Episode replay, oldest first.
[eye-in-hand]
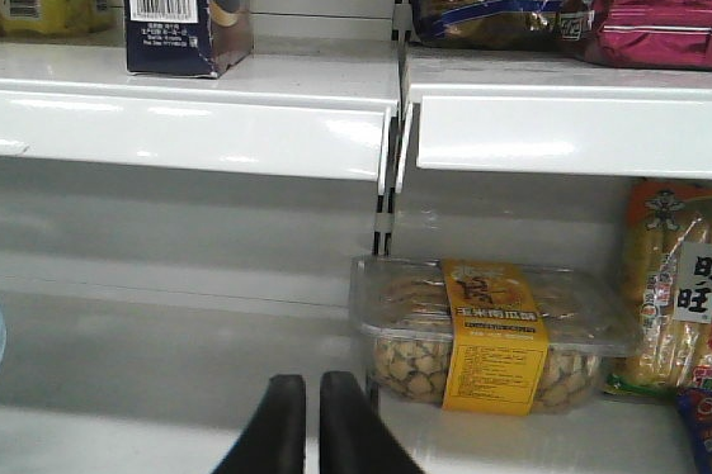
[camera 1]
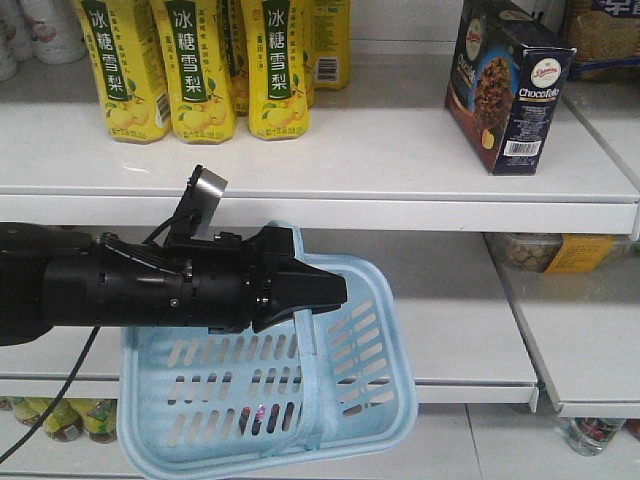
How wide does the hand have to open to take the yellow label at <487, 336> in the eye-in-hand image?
71 mm

